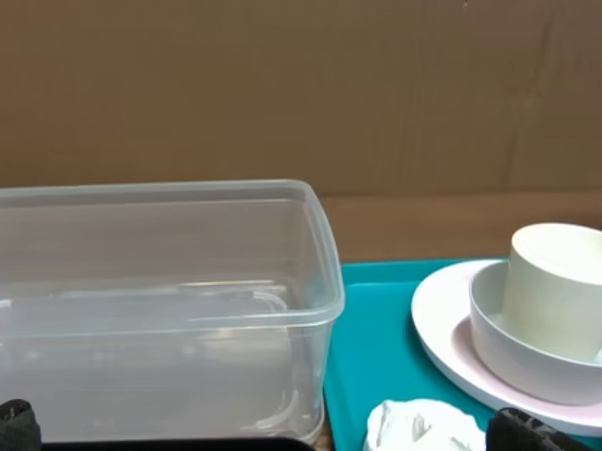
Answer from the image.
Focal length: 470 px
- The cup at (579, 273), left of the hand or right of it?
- The cup at (579, 273)? right.
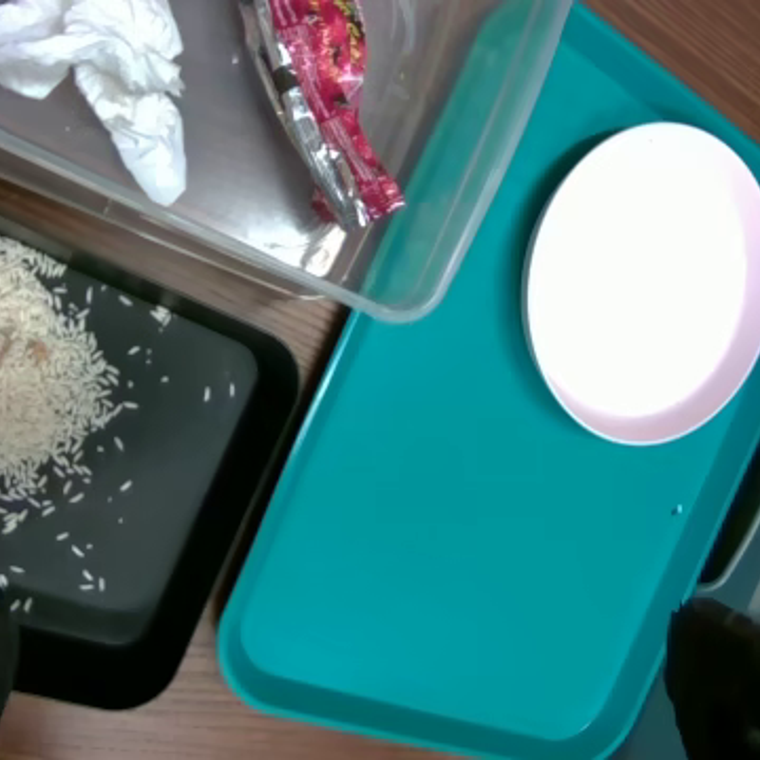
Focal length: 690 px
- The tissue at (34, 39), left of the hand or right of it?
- The tissue at (34, 39)? left.
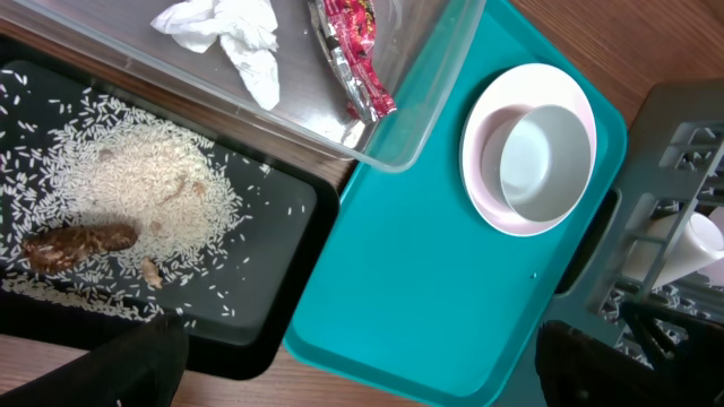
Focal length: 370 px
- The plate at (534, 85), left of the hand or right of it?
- The plate at (534, 85)? right.
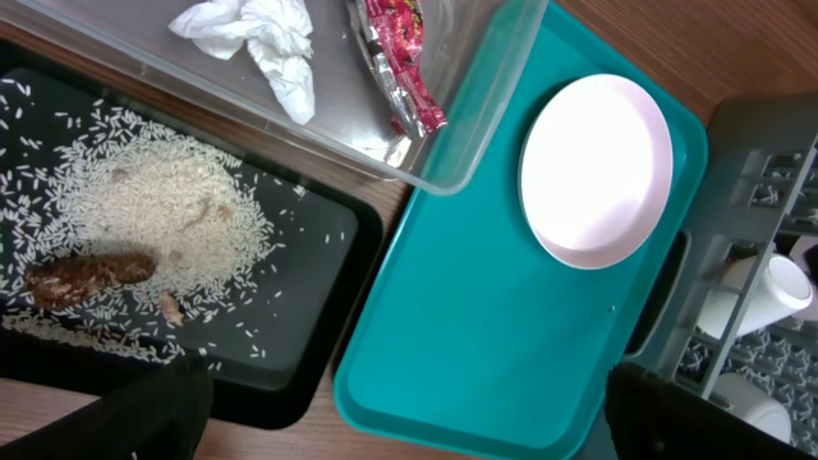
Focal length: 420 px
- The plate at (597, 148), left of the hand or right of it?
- The plate at (597, 148)? right.
